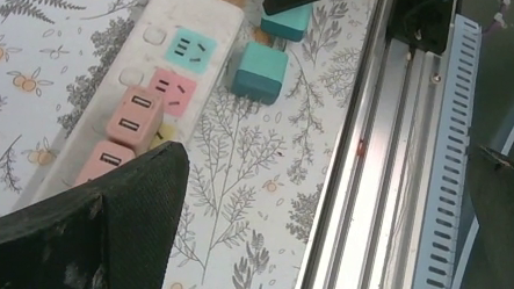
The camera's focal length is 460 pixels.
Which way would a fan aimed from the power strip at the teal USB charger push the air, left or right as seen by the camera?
right
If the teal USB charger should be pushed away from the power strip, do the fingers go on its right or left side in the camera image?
left
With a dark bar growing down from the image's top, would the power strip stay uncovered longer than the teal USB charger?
yes
